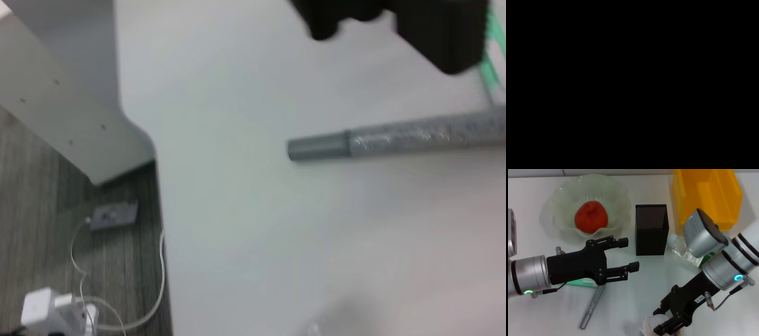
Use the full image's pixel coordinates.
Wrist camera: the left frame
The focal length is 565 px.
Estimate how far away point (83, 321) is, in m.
1.386
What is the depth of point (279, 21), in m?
0.367
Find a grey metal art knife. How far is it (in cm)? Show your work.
Pixel: (403, 136)
Opposite edges: (395, 122), (399, 154)
Size in pixels = √((399 - 395)² + (154 - 122)²) = 32 px
True size ≈ 1.6 cm
Depth = focal length × true size / size in pixels = 565 × 1.6 / 32 = 28.2 cm
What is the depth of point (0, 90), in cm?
128.9
